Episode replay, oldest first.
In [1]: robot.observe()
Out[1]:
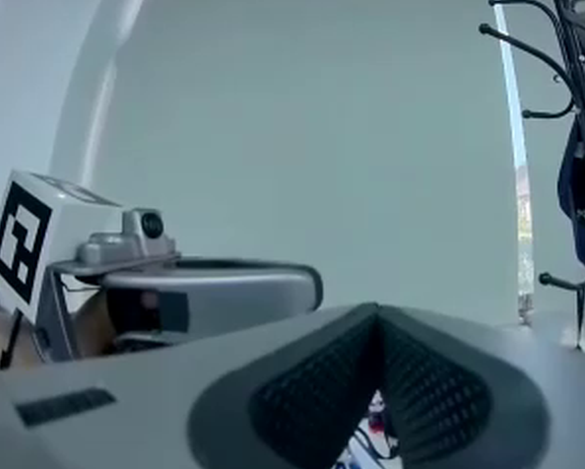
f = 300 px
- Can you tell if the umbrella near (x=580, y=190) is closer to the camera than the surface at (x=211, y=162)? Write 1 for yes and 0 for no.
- 1
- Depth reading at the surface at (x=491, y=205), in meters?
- 0.916 m.
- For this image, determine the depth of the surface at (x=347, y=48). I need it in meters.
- 1.005 m.
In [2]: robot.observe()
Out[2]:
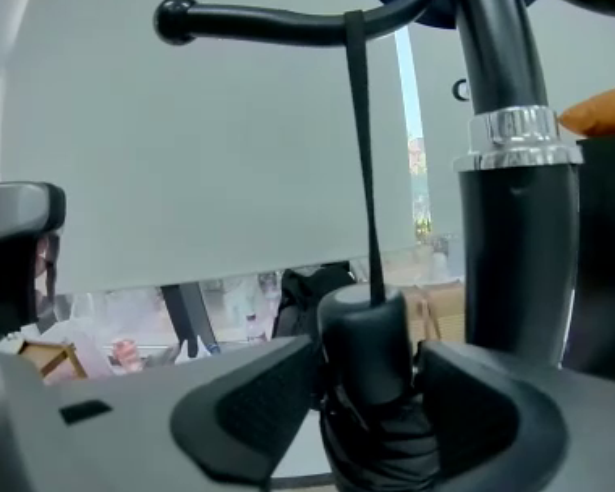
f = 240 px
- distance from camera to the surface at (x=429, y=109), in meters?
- 0.593 m.
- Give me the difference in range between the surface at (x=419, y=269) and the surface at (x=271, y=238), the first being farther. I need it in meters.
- 0.366 m.
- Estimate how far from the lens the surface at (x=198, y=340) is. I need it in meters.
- 0.828 m.
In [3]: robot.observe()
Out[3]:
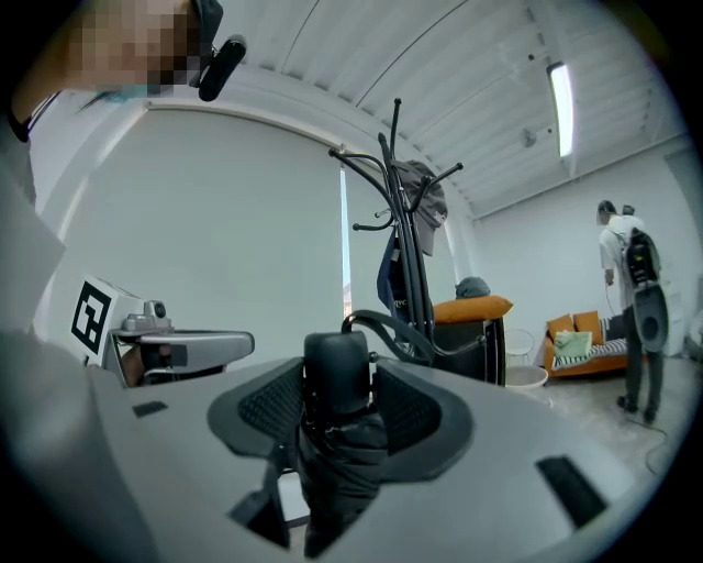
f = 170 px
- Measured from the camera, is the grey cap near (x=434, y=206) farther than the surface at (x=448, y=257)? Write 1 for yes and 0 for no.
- 0
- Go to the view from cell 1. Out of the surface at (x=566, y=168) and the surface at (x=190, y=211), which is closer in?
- The surface at (x=566, y=168).
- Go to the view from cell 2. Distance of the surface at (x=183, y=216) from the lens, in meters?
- 0.726 m.
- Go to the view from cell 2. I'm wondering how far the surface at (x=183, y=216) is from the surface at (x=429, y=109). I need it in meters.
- 0.799 m.
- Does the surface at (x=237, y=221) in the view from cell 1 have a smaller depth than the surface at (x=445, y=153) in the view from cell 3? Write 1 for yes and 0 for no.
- 1
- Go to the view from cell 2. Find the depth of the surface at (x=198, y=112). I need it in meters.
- 0.657 m.
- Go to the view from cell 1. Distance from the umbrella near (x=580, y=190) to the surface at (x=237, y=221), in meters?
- 1.007 m.
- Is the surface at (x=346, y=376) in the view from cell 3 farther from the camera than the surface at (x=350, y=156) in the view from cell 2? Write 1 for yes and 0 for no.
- 0
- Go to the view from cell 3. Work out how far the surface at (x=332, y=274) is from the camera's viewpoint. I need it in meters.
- 0.981 m.
